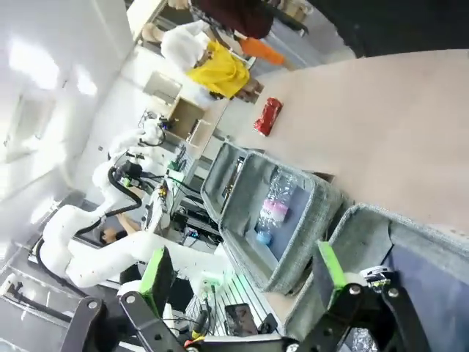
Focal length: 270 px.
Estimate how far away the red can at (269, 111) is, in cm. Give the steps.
Real size: about 12.8 cm
Edge pixels: (259, 133), (276, 98)
Size in pixels = sqrt((276 - 259)^2 + (133 - 98)^2) = 39 px
Distance = focal length * real size / size in pixels = 270 * 12.8 / 39 = 88.6 cm
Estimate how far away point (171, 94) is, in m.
5.512
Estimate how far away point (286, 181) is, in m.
0.635
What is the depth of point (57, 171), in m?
3.471
